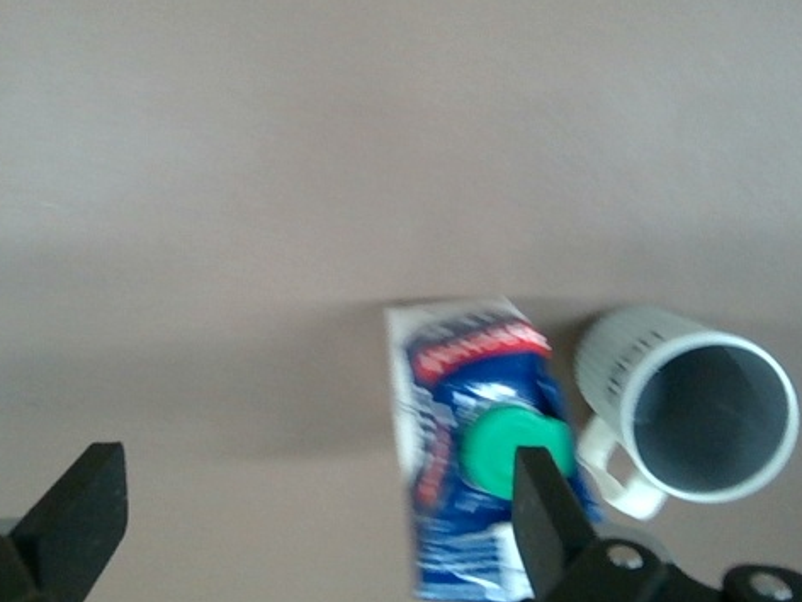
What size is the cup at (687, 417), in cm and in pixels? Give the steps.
Real size ≈ 9.2 cm
Opposite edges: (685, 319), (689, 499)
Size in pixels = √((689 - 685)² + (499 - 319)²) = 180 px
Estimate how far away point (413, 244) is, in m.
0.412
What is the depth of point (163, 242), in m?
0.418
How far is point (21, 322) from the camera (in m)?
0.426
